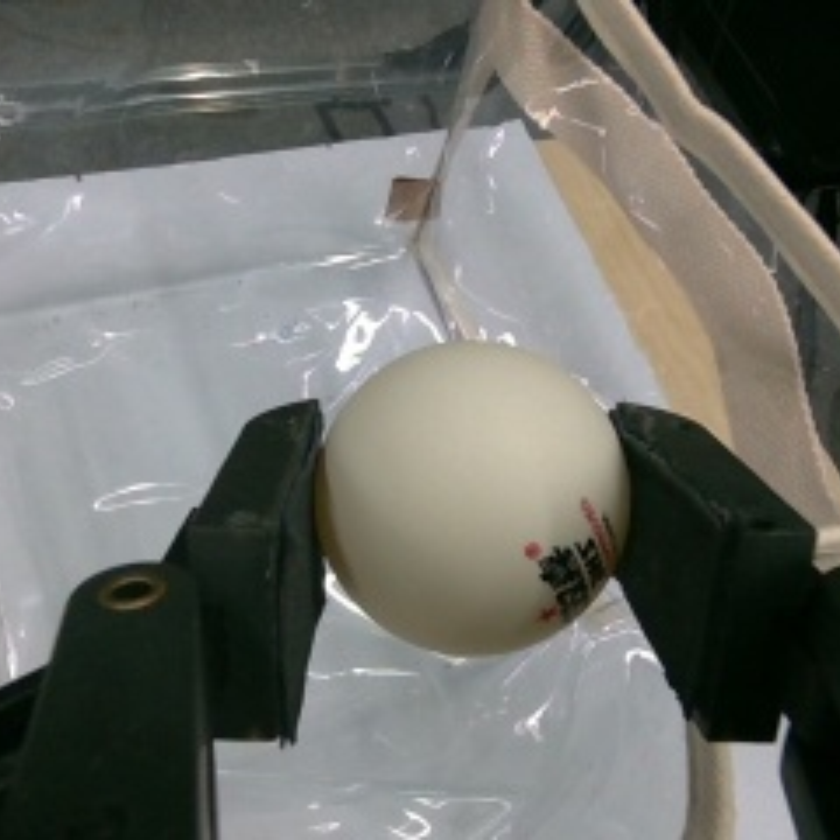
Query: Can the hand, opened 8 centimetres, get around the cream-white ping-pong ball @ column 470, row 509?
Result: Yes.
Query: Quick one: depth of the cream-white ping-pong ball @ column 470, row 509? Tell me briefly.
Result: Close to 7.9 centimetres.
